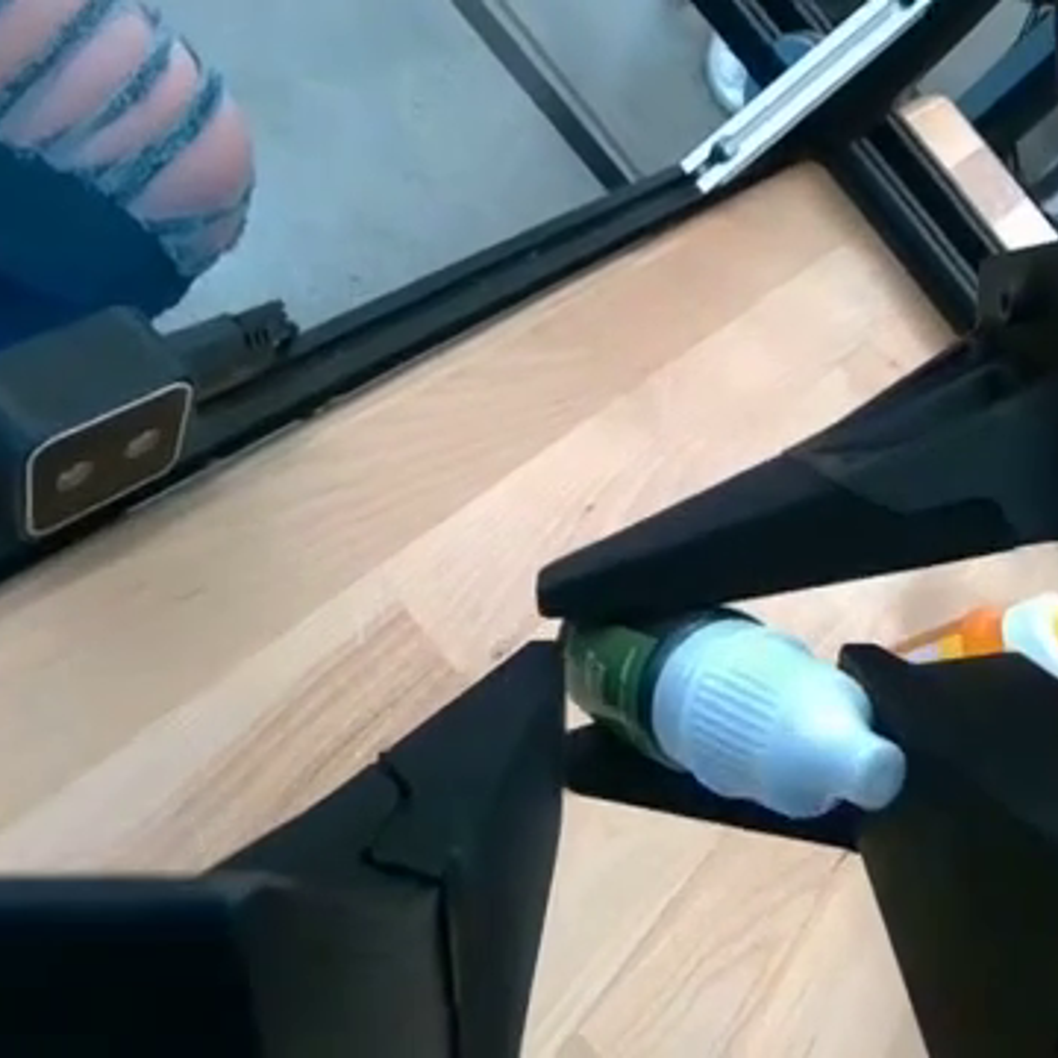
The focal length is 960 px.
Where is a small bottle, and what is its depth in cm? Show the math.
Pixel: (706, 689)
Edge pixels: (697, 776), (771, 629)
Span in the image = sqrt((771 - 697)^2 + (776 - 629)^2) = 165 px
Actual span ≈ 1.6 cm
Depth = focal length * actual span / span in the image = 960 * 1.6 / 165 = 9.3 cm
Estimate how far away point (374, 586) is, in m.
0.295
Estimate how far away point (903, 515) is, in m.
0.101
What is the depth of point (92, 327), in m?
0.223
